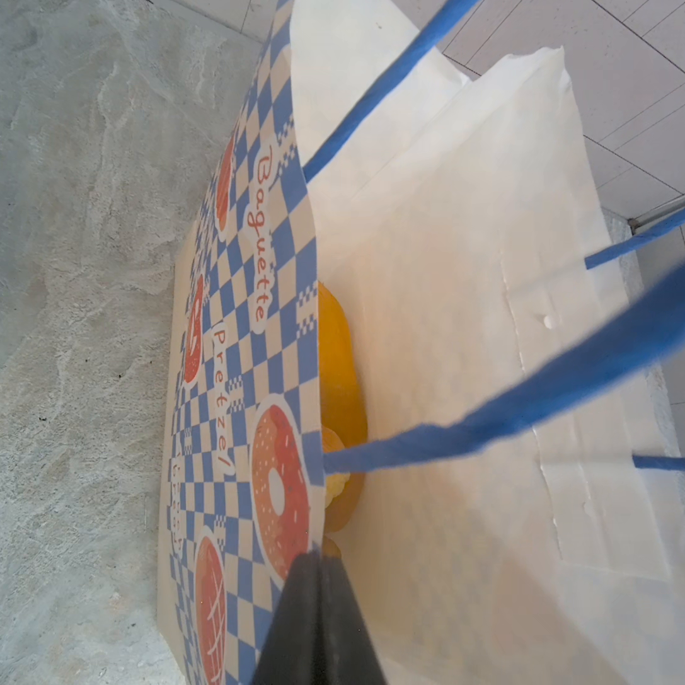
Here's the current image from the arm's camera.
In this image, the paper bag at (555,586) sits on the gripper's right.
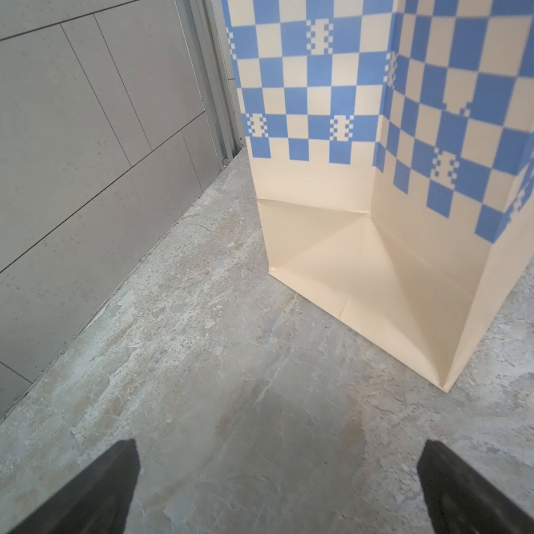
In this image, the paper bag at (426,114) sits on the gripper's right.
